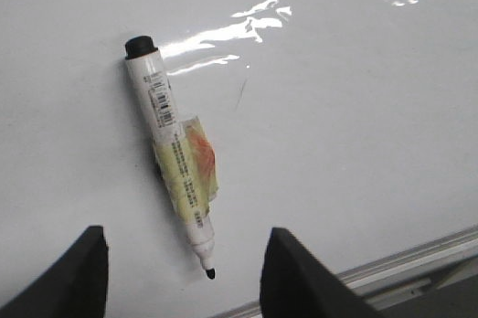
Work out how far the gripper fingertips are from the white marker. No need to be exact.
Answer: about 95 mm
